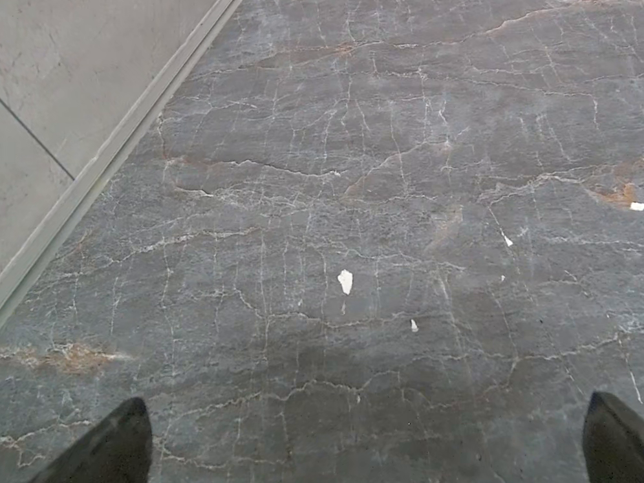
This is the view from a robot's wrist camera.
Find the distance between the surface at (409, 418) and the camera.
A. 4 inches
B. 6 inches
Answer:
B
Find the distance between the surface at (24, 77) and the camera.
A. 1 inch
B. 5 inches
C. 2 inches
D. 11 inches
Answer:
D
Find the distance between the surface at (595, 286) and the camera.
A. 27 inches
B. 6 inches
C. 13 inches
D. 57 inches
Answer:
B
Find the distance between the surface at (337, 249) and the camera.
A. 4 inches
B. 16 inches
C. 35 inches
D. 8 inches
Answer:
D
